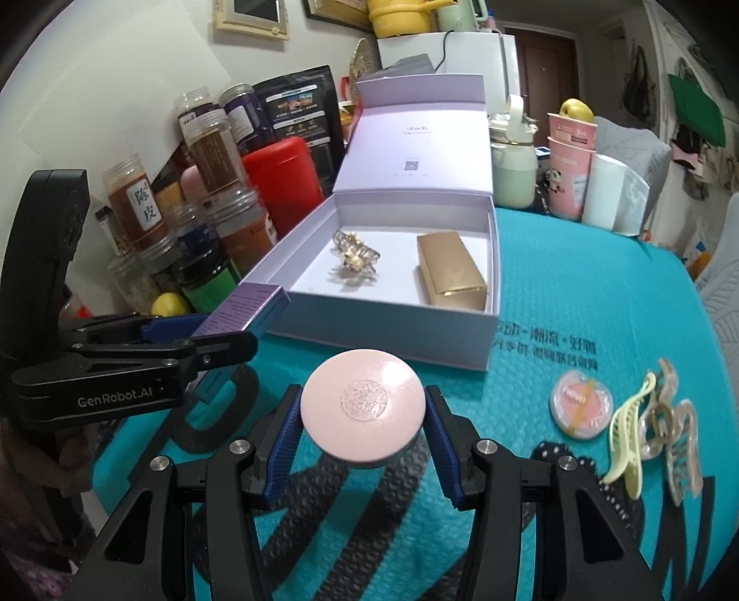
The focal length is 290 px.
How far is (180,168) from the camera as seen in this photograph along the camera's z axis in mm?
346

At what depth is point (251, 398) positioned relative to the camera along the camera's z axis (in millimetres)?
219

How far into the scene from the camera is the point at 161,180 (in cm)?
28.9

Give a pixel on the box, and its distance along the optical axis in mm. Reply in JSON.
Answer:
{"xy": [384, 338], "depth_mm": 218}

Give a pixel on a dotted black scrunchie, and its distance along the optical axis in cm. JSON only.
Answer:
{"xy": [554, 453], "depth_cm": 12.8}

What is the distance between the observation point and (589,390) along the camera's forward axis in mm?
156

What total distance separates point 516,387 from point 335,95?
0.479 m

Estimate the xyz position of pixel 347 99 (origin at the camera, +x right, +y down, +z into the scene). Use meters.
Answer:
(-0.052, -0.701, 0.730)

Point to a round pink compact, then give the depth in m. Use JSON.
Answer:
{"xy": [363, 409], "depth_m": 0.102}

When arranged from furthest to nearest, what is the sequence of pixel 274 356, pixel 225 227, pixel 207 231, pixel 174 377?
1. pixel 207 231
2. pixel 225 227
3. pixel 274 356
4. pixel 174 377

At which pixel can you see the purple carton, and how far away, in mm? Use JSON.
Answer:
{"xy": [245, 310], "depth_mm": 171}

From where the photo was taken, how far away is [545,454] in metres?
0.130

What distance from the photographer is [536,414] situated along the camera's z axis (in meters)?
0.167

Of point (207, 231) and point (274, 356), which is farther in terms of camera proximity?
point (207, 231)

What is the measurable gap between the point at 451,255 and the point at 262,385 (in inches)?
8.02

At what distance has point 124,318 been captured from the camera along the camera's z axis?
14.6cm

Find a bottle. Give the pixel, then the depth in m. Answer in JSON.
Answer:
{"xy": [513, 157], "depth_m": 0.335}

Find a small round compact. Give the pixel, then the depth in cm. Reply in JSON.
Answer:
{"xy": [582, 407], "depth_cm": 15.0}

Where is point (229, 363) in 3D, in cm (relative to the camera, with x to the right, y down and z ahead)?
(-7.1, 2.5, 13.7)

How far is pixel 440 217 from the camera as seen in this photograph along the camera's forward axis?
35.2 cm

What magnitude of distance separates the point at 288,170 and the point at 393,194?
14.2 cm

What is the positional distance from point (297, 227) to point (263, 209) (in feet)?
0.188

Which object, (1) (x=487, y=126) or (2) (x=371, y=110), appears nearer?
(1) (x=487, y=126)
